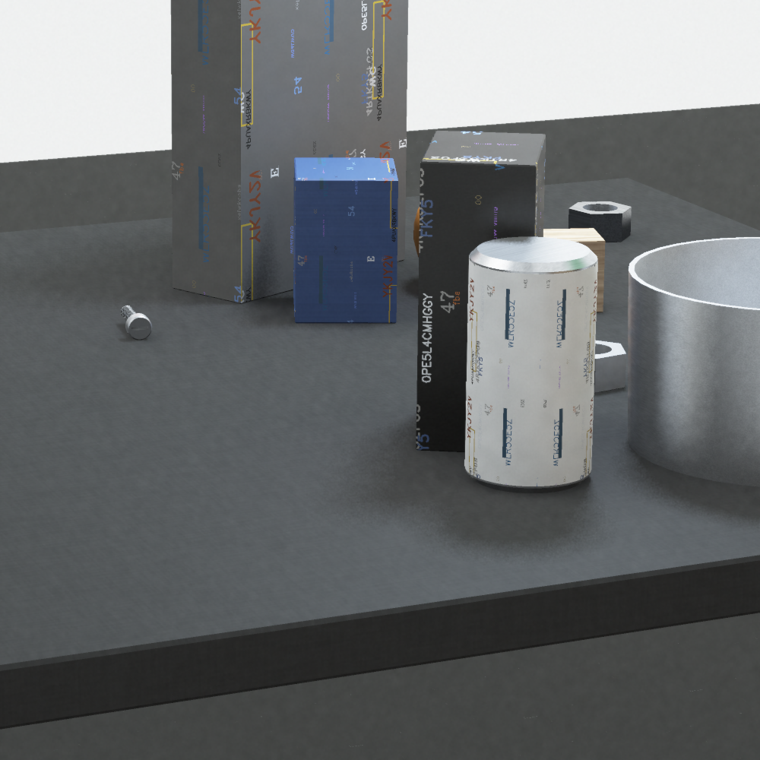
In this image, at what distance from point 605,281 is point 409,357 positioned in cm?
23.4

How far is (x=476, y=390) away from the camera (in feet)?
5.344

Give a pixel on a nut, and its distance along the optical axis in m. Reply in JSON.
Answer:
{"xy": [602, 219], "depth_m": 2.176}

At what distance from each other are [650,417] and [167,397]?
0.288 metres

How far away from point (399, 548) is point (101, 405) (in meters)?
0.295

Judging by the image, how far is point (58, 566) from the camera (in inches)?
59.54

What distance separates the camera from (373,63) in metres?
2.061

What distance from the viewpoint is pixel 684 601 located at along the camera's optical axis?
1.526 m

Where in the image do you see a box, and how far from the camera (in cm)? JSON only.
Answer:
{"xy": [345, 240], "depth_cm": 194.6}

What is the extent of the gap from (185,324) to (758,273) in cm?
37.5

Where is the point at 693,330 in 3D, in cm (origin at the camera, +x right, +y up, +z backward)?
(16.2, 2.6, -164.1)

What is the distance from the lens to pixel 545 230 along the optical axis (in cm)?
200.4

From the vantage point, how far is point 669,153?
21.893 feet

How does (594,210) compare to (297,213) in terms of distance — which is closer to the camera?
(297,213)

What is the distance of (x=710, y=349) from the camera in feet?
5.372

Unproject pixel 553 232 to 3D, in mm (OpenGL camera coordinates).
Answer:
(109, 93, -1998)

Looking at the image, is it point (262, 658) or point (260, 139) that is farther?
point (260, 139)

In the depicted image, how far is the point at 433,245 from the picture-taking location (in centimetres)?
167.0
